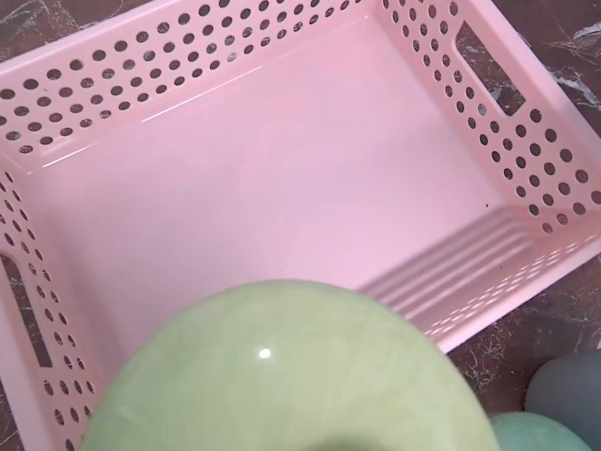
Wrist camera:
Question: What's the camera's distance to the spot at pixel column 120, row 196 (mm)?
Answer: 309

Question: What's the camera's distance to the spot at pixel column 564, row 291 (mm)?
Answer: 315

Question: What's the camera's distance to the spot at pixel column 60, row 323 (mm)?
Answer: 251

Question: What's the camera's distance to the tea canister at pixel column 270, row 378 (mm)?
Answer: 70

Question: What's the camera's distance to the spot at pixel column 74, row 334 (mm)?
Answer: 263

Question: What's the camera's distance to the spot at pixel column 328, row 116 (mm)?
Answer: 345

Question: Can you tell how far the spot at pixel column 226, row 183 is from the camera (mm)?
Answer: 319

